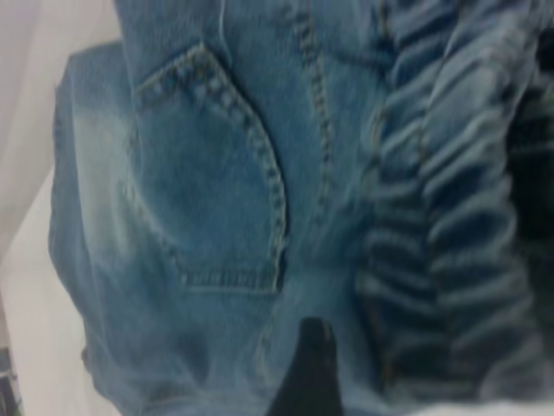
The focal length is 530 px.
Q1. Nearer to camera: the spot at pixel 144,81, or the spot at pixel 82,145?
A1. The spot at pixel 144,81

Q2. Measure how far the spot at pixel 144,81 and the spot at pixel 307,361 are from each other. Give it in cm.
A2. Around 15.7cm

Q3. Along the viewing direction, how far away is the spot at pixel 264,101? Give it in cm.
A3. Around 20.7cm

